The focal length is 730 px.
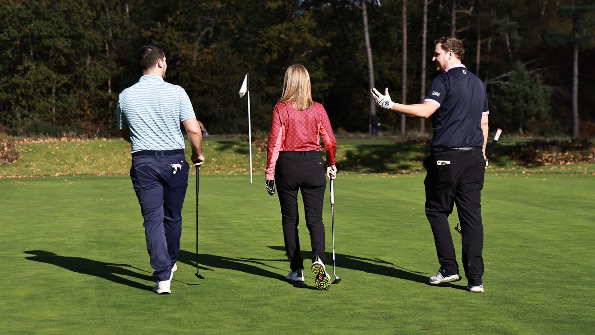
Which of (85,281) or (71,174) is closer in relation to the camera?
(85,281)

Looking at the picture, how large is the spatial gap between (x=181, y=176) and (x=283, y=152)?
961 millimetres

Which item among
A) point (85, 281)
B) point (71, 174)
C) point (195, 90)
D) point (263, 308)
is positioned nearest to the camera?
point (263, 308)

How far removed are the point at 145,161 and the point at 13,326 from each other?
1.73 meters

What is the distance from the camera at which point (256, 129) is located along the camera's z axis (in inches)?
1960

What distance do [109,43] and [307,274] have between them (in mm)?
48918

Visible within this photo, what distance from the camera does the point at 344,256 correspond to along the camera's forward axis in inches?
337

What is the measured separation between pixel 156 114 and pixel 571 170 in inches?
894

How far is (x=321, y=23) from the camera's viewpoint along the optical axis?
2366 inches

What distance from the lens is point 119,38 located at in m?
52.8

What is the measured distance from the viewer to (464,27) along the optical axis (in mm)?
52156

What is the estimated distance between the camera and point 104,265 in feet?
25.8

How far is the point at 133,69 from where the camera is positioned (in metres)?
51.4

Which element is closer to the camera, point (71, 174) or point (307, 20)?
point (71, 174)

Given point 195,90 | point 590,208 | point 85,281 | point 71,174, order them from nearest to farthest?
point 85,281, point 590,208, point 71,174, point 195,90

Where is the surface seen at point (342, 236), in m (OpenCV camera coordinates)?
(0.62, 0.96, 10.17)

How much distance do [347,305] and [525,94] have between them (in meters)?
46.4

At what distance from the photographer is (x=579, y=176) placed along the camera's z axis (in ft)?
76.8

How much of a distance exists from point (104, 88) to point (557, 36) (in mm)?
32411

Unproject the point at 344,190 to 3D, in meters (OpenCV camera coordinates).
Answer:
(1.16, 0.55, 17.91)

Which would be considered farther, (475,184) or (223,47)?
(223,47)

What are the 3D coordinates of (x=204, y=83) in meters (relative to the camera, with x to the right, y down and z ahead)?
(-6.24, -5.62, 48.91)

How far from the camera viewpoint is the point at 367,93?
5828 cm
